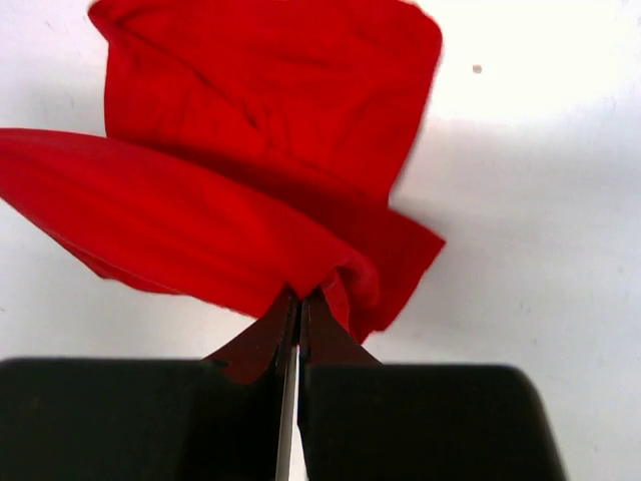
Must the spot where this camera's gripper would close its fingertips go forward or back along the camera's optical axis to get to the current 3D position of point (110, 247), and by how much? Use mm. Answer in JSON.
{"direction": "forward", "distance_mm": 27}

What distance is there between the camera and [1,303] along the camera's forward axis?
43.7 centimetres

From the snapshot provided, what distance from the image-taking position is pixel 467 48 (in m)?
0.222

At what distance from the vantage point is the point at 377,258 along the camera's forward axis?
0.886ft

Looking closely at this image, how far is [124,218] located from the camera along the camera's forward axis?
0.572 feet

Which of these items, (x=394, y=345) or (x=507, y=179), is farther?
(x=394, y=345)

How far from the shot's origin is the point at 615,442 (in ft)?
0.881

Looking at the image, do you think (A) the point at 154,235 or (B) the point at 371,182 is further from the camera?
(B) the point at 371,182

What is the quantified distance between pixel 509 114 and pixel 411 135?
0.057 m

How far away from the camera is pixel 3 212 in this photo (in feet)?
1.275

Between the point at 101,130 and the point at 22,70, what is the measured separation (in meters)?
0.087

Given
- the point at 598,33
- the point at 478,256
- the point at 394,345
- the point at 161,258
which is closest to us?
the point at 161,258

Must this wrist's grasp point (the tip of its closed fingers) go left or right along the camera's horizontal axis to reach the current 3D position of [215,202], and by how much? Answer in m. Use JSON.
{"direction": "left", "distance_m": 0.040}

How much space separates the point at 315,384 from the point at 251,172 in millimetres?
261

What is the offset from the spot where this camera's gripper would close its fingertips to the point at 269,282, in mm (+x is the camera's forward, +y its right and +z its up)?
(11, -14, 2)

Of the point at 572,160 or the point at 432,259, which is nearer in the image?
the point at 572,160

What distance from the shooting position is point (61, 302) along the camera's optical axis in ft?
1.326

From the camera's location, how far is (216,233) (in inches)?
6.58

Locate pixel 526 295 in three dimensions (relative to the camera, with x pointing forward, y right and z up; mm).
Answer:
(256, 135, -32)

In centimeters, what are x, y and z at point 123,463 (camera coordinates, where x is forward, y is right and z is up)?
(2.9, -1.5, -1.6)

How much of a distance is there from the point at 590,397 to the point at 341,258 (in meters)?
0.231

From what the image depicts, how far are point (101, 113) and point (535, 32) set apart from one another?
0.311 metres

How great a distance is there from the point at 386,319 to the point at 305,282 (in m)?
0.161

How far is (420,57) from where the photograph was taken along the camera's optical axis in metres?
0.229

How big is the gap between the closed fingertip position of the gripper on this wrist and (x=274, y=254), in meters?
0.020

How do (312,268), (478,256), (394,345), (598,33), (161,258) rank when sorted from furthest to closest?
(394,345), (478,256), (598,33), (161,258), (312,268)

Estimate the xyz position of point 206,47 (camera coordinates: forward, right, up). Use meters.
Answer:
(0.267, -0.078, 0.136)
